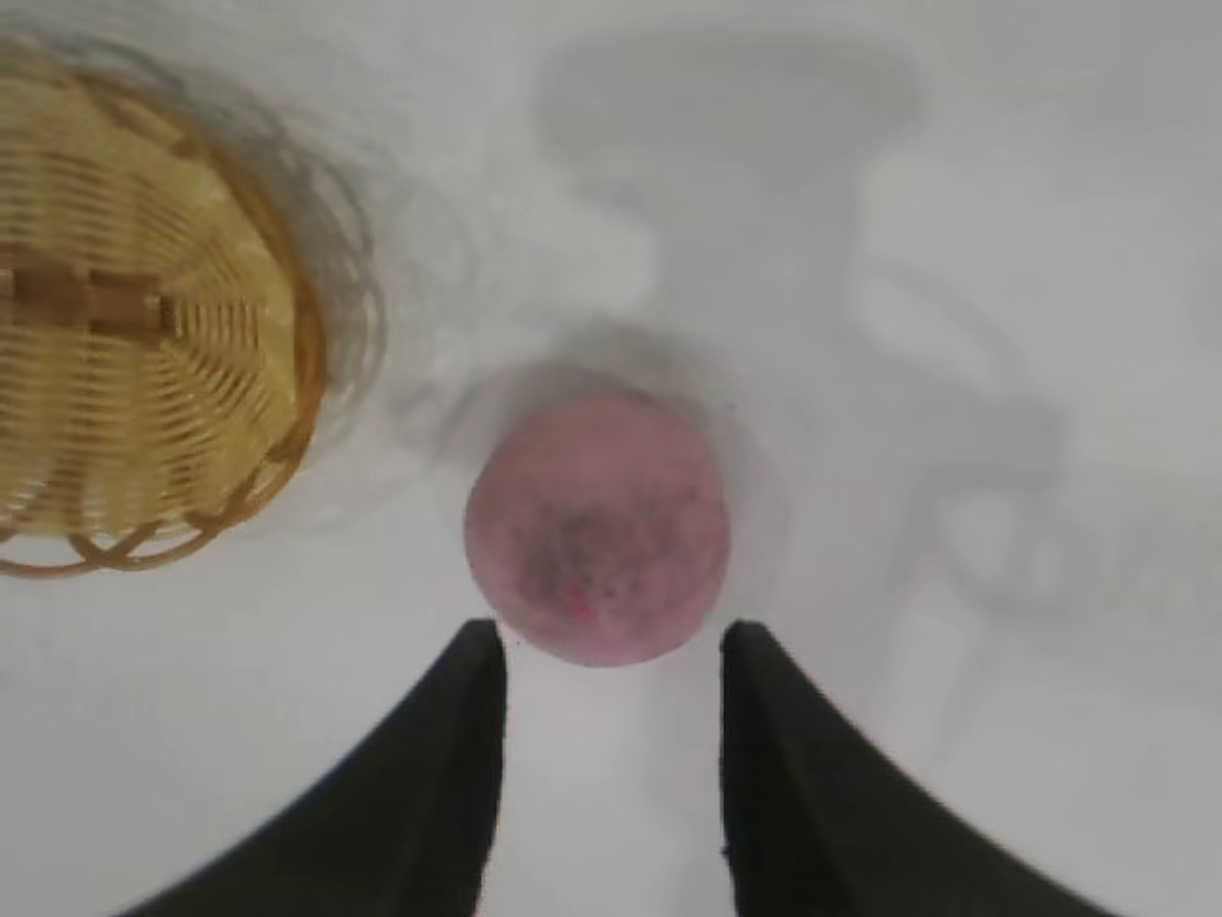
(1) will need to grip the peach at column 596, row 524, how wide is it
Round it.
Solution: Somewhere near 6 centimetres.
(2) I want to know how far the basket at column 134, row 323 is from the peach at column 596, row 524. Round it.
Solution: It comes to 12 centimetres.
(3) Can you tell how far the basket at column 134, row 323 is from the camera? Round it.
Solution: Roughly 24 centimetres from the viewpoint.
